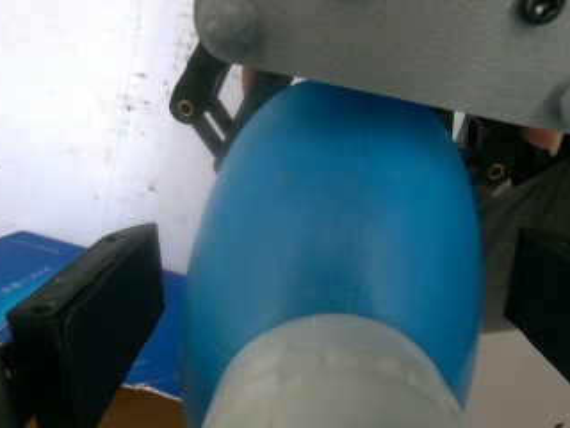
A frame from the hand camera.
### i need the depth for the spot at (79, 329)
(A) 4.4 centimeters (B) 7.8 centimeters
B

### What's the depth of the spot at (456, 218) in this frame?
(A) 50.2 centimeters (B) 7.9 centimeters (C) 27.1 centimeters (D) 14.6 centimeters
B

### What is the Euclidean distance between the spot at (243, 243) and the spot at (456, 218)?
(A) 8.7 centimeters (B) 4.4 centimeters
B

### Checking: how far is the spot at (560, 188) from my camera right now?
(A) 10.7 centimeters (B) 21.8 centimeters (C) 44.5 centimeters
C

